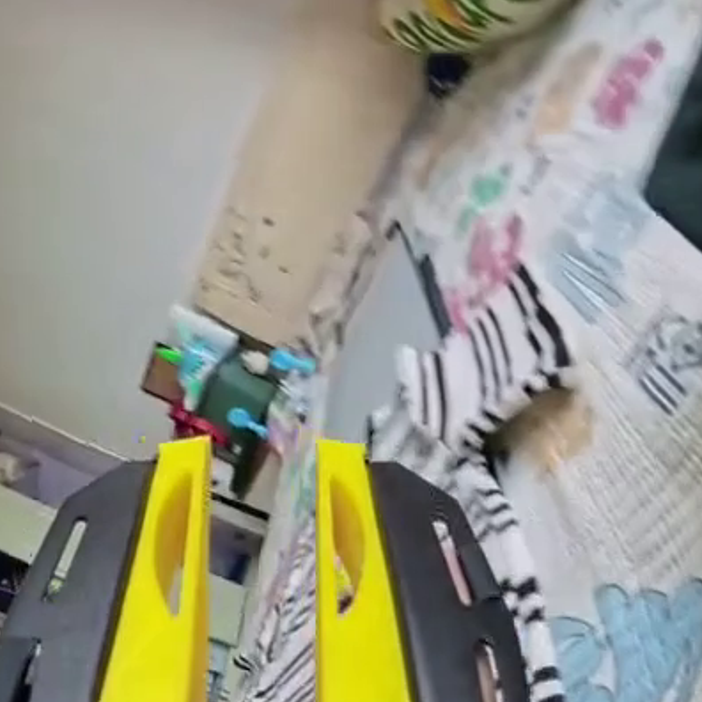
depth diff point (20, 323) - point (530, 408) ... 3.25 m
distance from camera to point (364, 34) ... 2.95 m
proximity winner point (616, 87) vs point (224, 392) ... point (616, 87)
distant one of point (110, 449), point (215, 348) ... point (110, 449)
